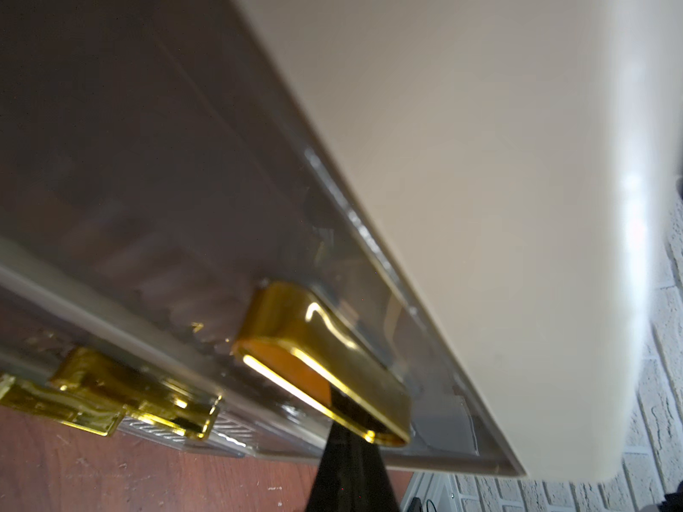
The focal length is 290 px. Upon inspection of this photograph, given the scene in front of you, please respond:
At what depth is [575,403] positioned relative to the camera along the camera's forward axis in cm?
6.0

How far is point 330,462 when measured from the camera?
7.2cm

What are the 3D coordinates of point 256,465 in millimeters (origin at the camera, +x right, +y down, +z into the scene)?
(-76, 178, 259)

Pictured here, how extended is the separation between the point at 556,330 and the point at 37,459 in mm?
246

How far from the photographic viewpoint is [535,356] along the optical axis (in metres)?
0.053

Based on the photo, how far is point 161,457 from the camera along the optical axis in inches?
7.99

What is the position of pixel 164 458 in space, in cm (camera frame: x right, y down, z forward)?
(-12.4, 13.4, 20.4)

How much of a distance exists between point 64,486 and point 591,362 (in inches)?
9.89

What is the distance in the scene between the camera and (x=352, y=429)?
0.076 m

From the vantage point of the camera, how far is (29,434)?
15.8 centimetres

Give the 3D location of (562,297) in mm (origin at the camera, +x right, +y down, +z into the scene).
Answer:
(35, 6, 44)

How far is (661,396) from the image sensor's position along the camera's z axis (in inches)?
18.40

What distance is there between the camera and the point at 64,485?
163 mm

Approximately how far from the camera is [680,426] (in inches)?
17.98
